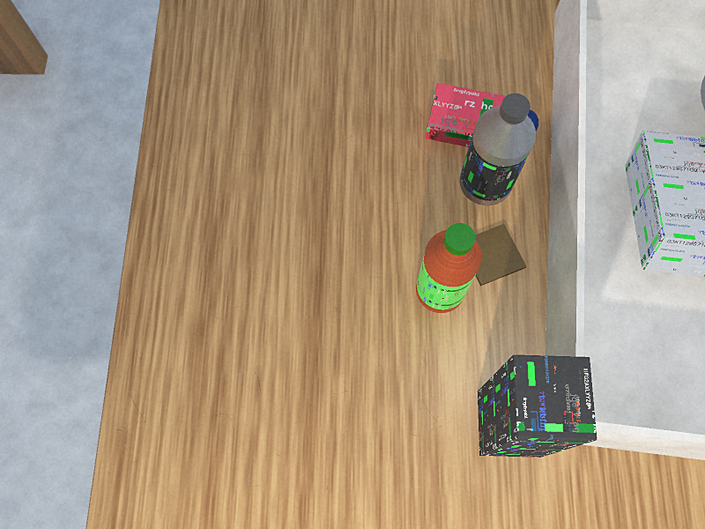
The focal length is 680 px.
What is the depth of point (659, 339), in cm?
81.3
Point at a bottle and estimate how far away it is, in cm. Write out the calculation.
Position in the image: (498, 151)
Opposite edges: (471, 140), (526, 158)
Apparent span = √((526 − 471)² + (158 − 140)²) = 58 px
Real span ≈ 6.4 cm
Depth = focal length × real span ÷ apparent span = 680 × 6.4 ÷ 58 = 75.0 cm
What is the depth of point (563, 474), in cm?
76.4
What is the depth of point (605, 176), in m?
0.887
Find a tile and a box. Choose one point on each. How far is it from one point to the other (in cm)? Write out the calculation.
Tile: pixel (497, 255), depth ≈ 84.8 cm
Box: pixel (457, 113), depth ≈ 89.1 cm
Gap across the image ≈ 19.0 cm
Depth gap = 89.1 − 84.8 = 4.3 cm
Distance = √(gap across the image² + depth gap²) = √(19.0² + 4.3²) = 19.5 cm
